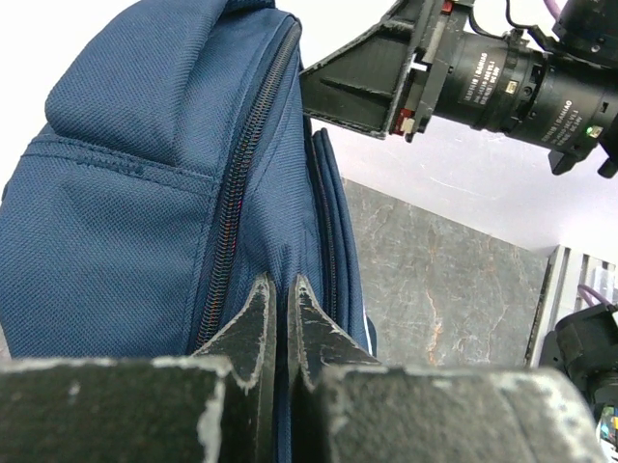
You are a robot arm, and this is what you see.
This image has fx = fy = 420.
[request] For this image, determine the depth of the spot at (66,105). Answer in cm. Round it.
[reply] 13 centimeters.
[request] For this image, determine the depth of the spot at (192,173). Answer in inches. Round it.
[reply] 6 inches.
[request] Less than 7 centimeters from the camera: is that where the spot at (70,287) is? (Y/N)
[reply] N.
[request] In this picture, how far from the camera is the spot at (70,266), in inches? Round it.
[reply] 5 inches.
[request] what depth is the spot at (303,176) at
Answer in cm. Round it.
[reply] 15 centimeters.
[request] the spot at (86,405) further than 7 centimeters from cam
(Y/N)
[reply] N.
